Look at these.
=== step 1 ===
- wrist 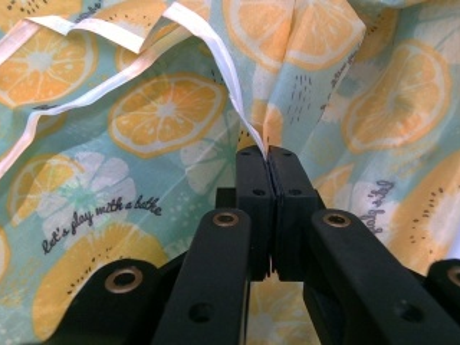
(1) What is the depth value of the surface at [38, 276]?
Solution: Estimated at 5 inches.
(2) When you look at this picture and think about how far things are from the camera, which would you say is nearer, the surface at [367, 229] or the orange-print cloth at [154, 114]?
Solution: The surface at [367, 229] is closer.
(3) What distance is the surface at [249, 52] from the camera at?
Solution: That's 4 inches.
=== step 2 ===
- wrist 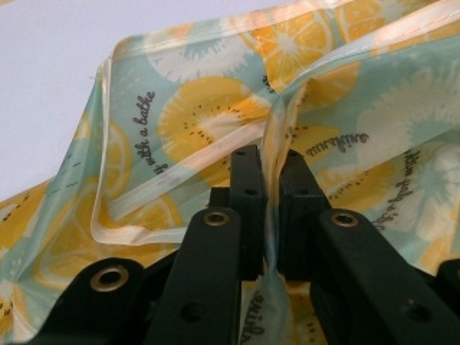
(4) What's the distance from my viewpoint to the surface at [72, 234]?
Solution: Looks like 4 inches.
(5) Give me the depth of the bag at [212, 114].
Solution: The bag at [212, 114] sits about 5 inches away.
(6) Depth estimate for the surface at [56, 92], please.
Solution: The surface at [56, 92] sits about 7 inches away.
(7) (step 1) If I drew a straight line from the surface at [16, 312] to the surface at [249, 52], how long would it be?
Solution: Looks like 5 inches.
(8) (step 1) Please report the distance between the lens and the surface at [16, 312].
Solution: It's 4 inches away.
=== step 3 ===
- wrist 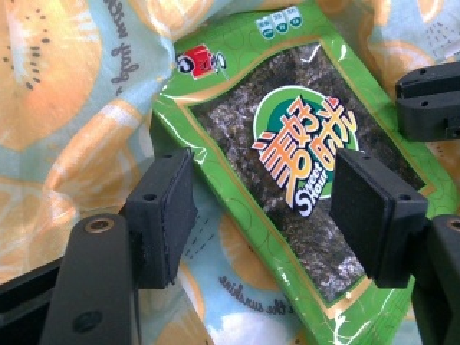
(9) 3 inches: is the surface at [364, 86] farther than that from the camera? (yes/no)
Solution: Yes
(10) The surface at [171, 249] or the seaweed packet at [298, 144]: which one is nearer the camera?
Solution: Going with the surface at [171, 249].
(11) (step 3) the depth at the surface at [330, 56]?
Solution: Roughly 6 inches.
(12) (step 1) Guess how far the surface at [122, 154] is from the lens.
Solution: Around 5 inches.
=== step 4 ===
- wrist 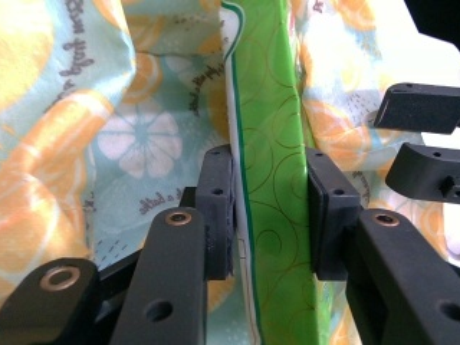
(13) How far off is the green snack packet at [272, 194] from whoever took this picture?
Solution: The depth is 4 inches.
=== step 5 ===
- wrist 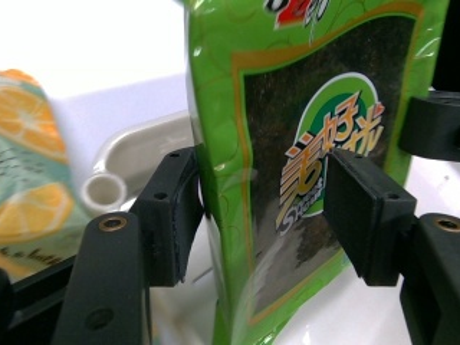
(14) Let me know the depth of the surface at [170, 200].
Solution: It's about 3 inches away.
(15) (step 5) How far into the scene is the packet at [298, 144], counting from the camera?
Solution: Roughly 3 inches from the viewpoint.
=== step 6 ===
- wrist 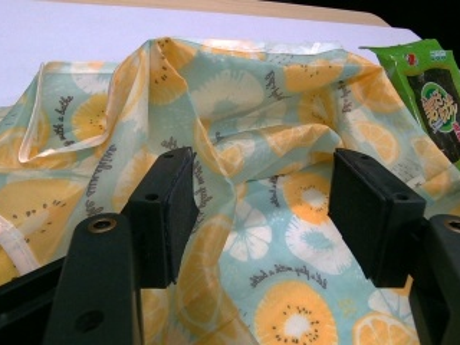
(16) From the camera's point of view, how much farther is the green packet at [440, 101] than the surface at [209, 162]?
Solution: About 5 inches.
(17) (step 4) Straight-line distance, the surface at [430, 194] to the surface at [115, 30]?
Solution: I get 4 inches.
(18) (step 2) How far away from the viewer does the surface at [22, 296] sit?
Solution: 4 inches or so.
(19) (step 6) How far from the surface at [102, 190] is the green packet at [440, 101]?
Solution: Around 12 inches.
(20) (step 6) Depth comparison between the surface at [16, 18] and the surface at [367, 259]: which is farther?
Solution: The surface at [16, 18], I'd say.
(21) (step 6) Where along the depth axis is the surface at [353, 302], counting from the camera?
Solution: About 7 inches.
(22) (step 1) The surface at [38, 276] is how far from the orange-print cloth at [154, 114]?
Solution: The distance is about 3 inches.
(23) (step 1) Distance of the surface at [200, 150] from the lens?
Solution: The camera is 5 inches from the surface at [200, 150].
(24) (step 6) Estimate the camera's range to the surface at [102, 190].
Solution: Roughly 5 inches from the viewpoint.
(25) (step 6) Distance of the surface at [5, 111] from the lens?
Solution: Roughly 7 inches.
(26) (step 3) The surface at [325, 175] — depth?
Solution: Approximately 5 inches.
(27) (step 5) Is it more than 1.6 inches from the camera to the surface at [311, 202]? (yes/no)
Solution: Yes
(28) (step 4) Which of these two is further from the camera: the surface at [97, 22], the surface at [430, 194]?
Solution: The surface at [430, 194] is the farther one.
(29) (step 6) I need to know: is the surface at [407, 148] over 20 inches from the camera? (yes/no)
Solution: No
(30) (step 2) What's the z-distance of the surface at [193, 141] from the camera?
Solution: Looks like 5 inches.
